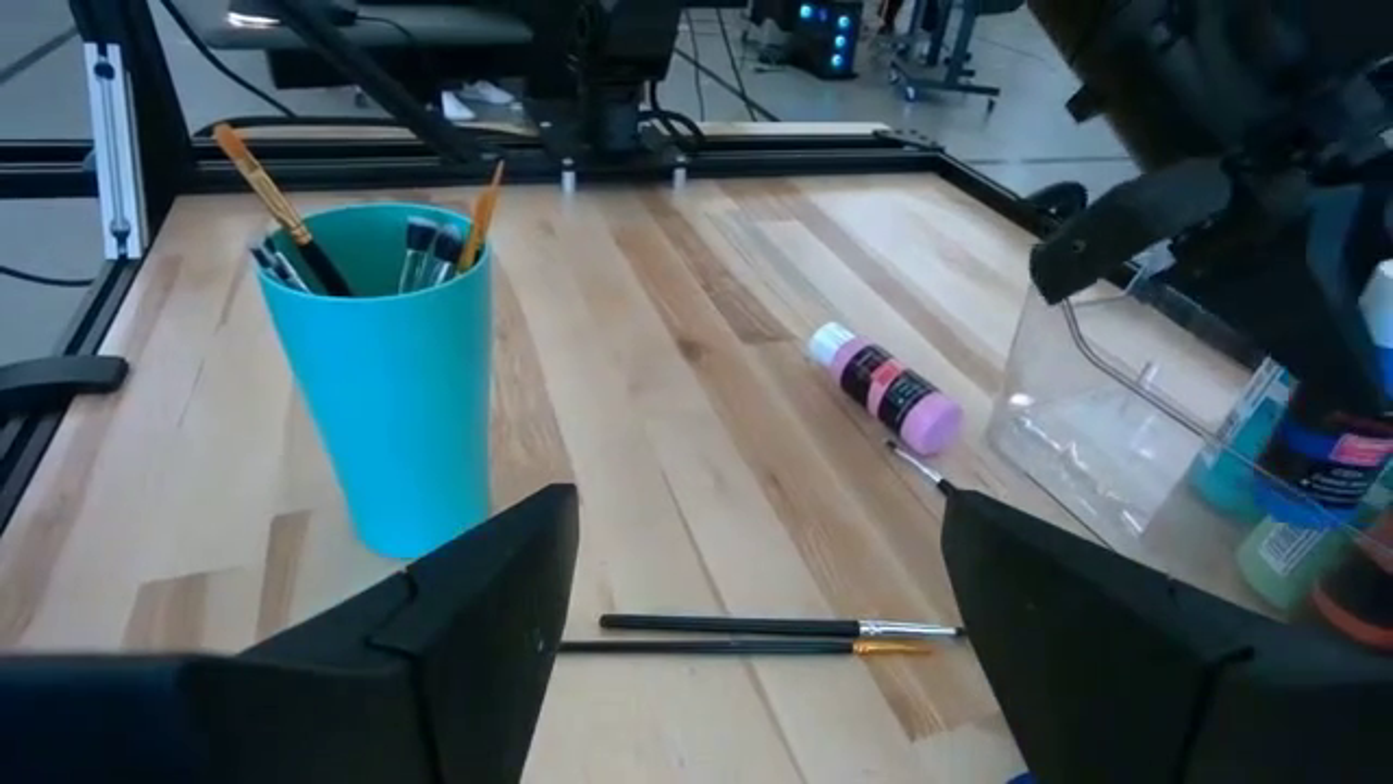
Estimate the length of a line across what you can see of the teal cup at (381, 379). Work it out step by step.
Physical size ≈ 6.7 cm
Edges: (310, 407), (491, 337)
Apparent size = √((491 - 310)² + (407 - 337)²) = 194 px
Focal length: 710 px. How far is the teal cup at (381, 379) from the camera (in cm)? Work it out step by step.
Distance from the camera = focal length × physical size / apparent size = 710 × 6.7 / 194 = 24.5 cm
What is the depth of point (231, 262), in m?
0.477
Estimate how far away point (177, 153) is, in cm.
53.5
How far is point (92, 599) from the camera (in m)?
0.267
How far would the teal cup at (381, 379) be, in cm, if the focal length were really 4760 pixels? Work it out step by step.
Distance from the camera = focal length × physical size / apparent size = 4760 × 6.7 / 194 = 164.4 cm
